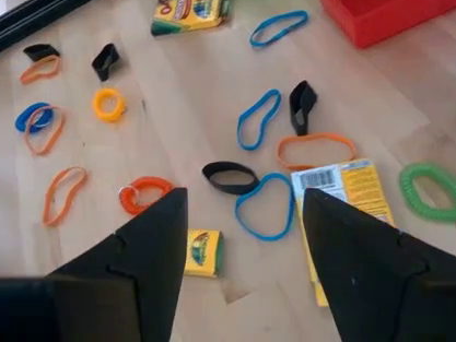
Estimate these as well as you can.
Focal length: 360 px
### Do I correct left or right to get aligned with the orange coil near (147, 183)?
Left, as far as I can tell.

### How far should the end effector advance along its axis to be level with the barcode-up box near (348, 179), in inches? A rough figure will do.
Looks like 7 inches.

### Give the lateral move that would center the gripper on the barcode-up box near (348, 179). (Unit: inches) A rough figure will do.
Something like 4 inches right.

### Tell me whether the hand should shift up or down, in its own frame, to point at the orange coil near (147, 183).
Move down.

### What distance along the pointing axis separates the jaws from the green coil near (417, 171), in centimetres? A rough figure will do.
Approximately 17 centimetres.

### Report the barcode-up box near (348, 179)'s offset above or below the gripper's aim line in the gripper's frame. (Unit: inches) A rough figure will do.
Go 3 inches down.

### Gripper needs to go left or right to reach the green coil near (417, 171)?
I'm going with right.

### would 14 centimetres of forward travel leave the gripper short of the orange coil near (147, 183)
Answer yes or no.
yes

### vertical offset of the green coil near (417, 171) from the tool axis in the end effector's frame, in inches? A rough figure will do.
The gripper should go 3 inches down.

